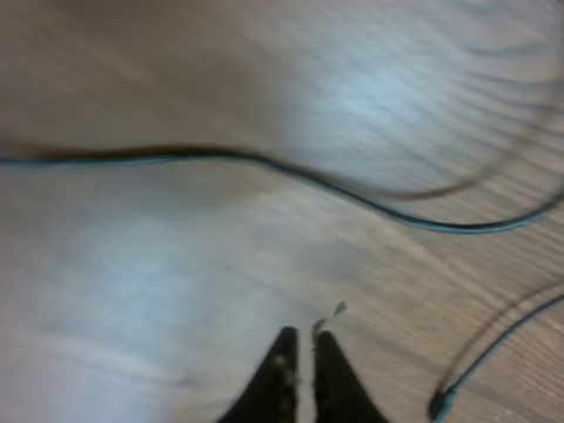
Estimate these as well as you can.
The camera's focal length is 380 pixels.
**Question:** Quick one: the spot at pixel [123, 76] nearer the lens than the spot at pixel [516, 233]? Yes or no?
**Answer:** yes

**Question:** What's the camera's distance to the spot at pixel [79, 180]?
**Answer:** 8.0 in.

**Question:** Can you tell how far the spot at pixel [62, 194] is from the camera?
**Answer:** Somewhere near 8.1 in.

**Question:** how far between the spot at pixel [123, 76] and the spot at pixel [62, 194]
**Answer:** I'd say 2.8 in.

